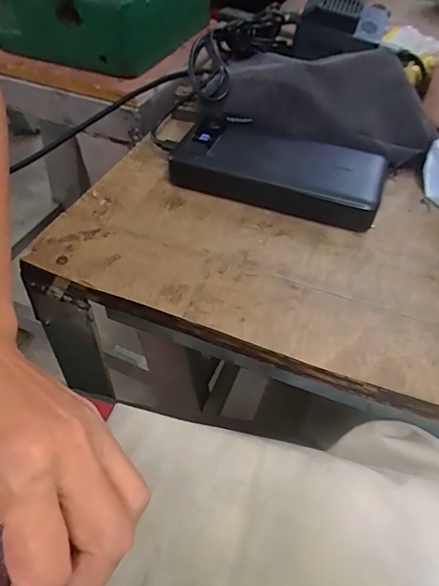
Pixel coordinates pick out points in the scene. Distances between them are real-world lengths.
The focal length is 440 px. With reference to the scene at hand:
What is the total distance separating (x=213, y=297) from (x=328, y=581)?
0.499 feet

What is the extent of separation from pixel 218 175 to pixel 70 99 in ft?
1.12

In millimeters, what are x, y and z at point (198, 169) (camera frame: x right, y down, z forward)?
(-15, -90, 318)

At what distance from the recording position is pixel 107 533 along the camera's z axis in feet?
0.54

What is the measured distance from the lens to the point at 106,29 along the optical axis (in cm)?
49.8

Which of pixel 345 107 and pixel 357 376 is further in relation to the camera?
pixel 345 107

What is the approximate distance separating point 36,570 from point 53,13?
58.2cm

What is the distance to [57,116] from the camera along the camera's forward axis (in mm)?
585

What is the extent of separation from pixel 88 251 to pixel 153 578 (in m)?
0.19

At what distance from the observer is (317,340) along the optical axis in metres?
0.25

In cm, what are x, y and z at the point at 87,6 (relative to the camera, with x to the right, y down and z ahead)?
(-15.0, -32.6, 49.8)

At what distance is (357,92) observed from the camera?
1.131 ft

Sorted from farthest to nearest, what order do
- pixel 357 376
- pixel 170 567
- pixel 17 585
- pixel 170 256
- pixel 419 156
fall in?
pixel 419 156
pixel 170 256
pixel 357 376
pixel 170 567
pixel 17 585

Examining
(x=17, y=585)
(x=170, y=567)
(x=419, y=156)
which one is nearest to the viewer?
(x=17, y=585)

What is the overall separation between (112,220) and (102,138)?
320 millimetres

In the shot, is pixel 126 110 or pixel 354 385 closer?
pixel 354 385

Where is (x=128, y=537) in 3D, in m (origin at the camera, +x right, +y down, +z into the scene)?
(-0.035, 0.095, 0.169)

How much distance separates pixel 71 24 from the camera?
1.686 feet

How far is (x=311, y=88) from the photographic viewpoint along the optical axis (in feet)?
1.14

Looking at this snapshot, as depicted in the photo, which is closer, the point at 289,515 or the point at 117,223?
the point at 289,515

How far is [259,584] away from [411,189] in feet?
0.96

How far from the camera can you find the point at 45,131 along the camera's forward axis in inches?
24.29

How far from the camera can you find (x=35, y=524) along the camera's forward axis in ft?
0.49
